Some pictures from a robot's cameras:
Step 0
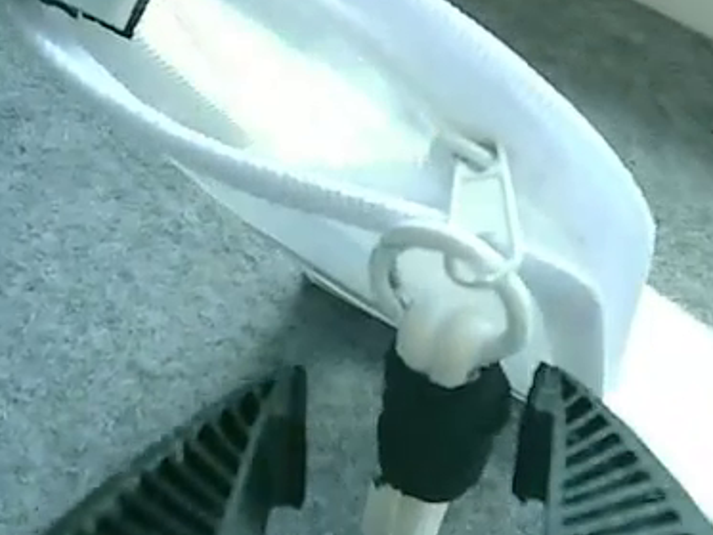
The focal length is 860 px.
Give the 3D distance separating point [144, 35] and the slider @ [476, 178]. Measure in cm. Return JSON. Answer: {"estimate_cm": 6.6}
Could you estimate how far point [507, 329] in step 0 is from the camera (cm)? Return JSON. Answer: {"estimate_cm": 11.4}
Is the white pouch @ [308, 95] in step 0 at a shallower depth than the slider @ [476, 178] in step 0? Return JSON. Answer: {"estimate": false}
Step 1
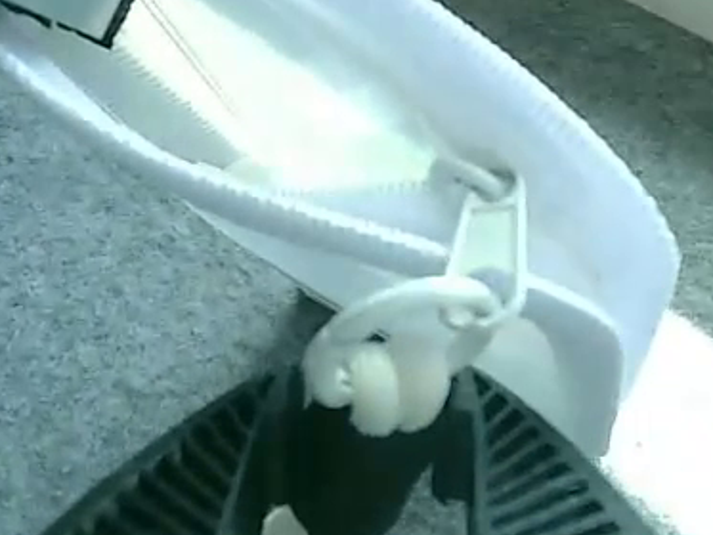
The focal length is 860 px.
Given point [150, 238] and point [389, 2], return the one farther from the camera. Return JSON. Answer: {"estimate": "point [150, 238]"}
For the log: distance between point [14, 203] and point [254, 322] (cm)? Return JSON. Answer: {"estimate_cm": 11.7}
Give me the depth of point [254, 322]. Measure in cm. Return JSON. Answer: {"estimate_cm": 31.4}
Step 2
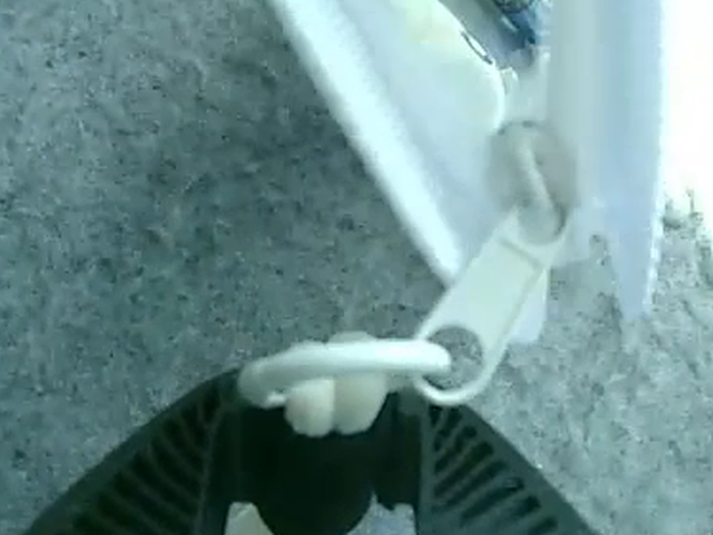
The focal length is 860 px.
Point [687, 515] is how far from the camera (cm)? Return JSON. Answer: {"estimate_cm": 23.2}
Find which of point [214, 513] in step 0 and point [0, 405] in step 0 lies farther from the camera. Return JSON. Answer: {"estimate": "point [0, 405] in step 0"}
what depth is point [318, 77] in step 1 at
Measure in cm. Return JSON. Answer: {"estimate_cm": 13.0}
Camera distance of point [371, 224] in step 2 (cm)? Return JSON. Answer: {"estimate_cm": 24.3}
